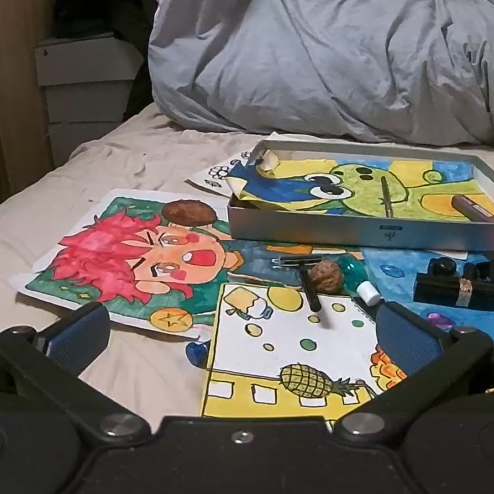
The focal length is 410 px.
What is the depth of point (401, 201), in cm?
50.8
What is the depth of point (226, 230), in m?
0.457
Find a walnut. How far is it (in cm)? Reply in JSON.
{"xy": [325, 274], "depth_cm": 33.9}
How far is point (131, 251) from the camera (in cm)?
40.5
